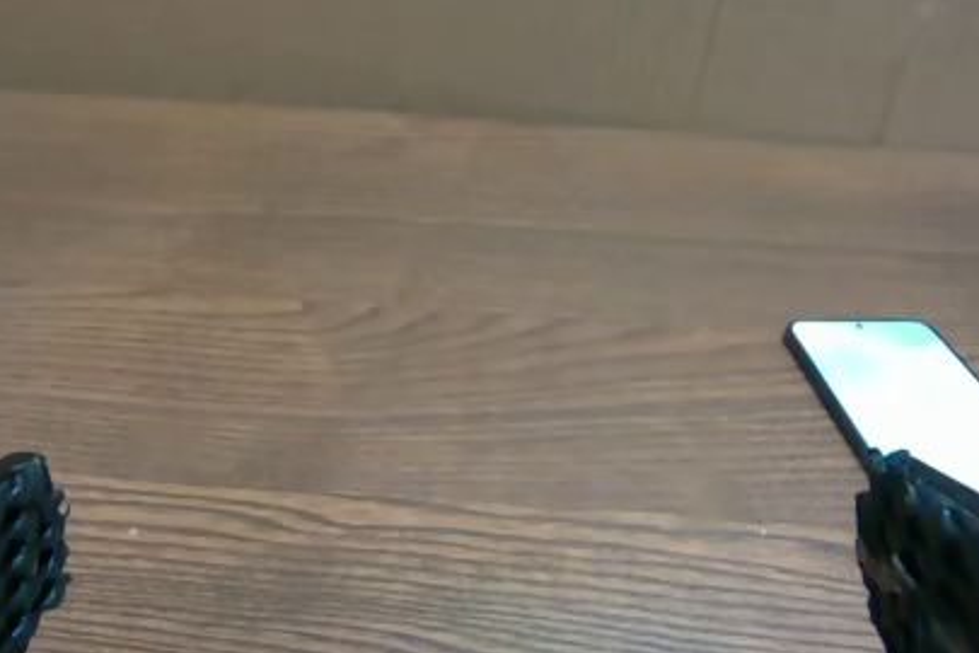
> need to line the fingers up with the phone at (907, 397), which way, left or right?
right
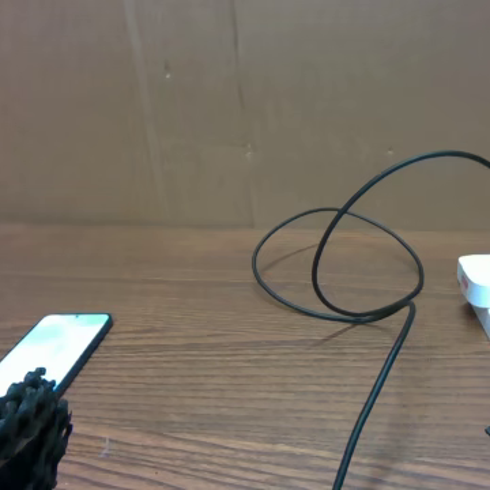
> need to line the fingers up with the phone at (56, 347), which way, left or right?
left
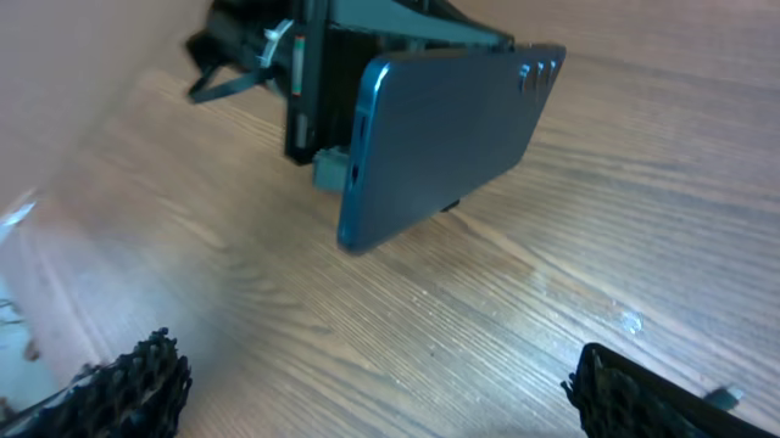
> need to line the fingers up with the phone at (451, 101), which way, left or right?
right
